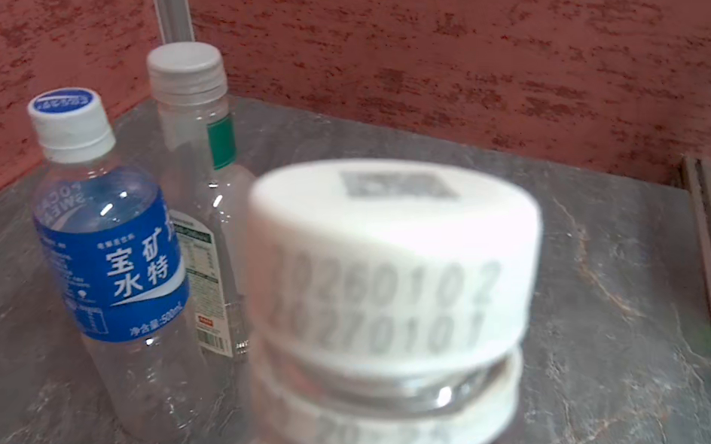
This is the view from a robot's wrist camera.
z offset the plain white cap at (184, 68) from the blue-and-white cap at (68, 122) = 2.1 in.
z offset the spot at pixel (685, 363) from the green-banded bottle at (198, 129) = 3.8 in.
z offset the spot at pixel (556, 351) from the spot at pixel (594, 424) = 2.2 in.
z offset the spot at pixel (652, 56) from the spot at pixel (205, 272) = 11.4 in.
